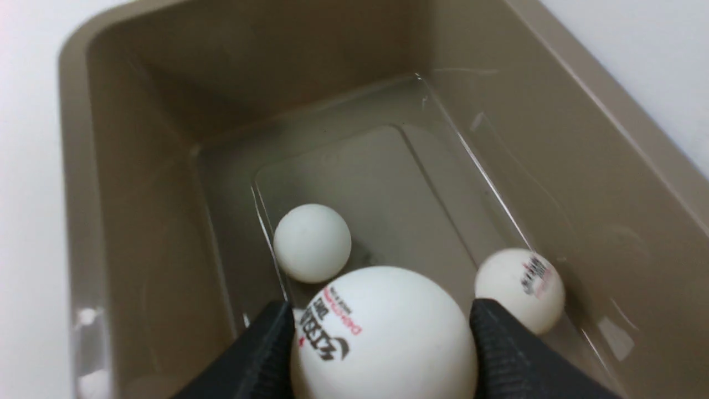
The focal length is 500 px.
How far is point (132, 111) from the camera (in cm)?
26.0
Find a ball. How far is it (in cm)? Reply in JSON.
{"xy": [385, 344], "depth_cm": 8.9}
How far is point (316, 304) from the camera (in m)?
0.103
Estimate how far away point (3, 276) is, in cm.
28.5
